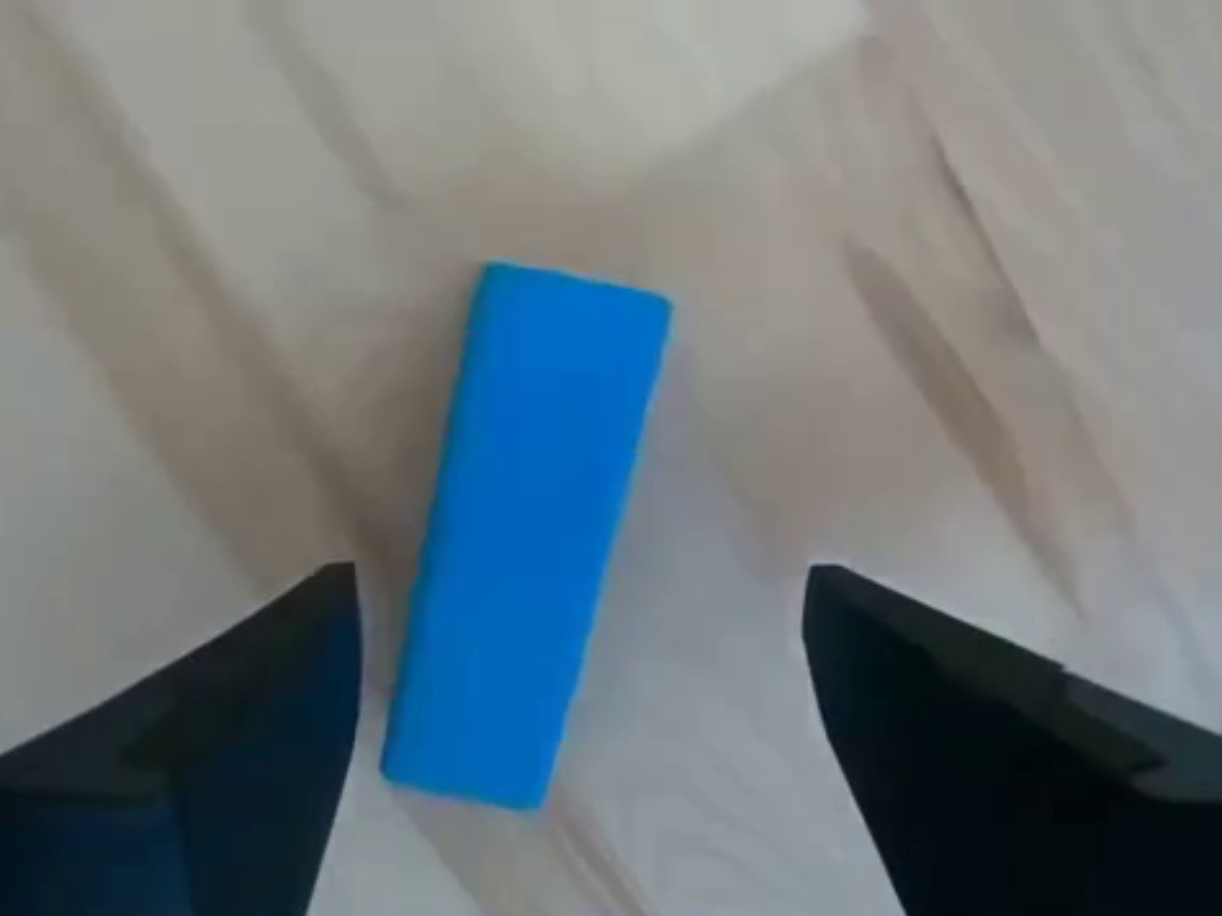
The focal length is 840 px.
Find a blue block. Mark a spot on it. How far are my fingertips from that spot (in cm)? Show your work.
Where the fingertips would meet: at (599, 604), depth ~ 10.9 cm
Blue block: at (533, 526), depth ~ 10.3 cm
Forward = object depth - fingertip depth = 10.3 - 10.9 = -0.6 cm
Right of the fingertips ~ -0.9 cm
Down from the fingertips ~ -1.1 cm
Straight-line distance = sqrt(forward**2 + right**2 + down**2) = sqrt((-0.6)**2 + (-0.9)**2 + (-1.1)**2) = 1.5 cm
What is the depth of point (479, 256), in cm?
11.8
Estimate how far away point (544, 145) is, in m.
0.114
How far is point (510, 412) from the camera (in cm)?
10.1
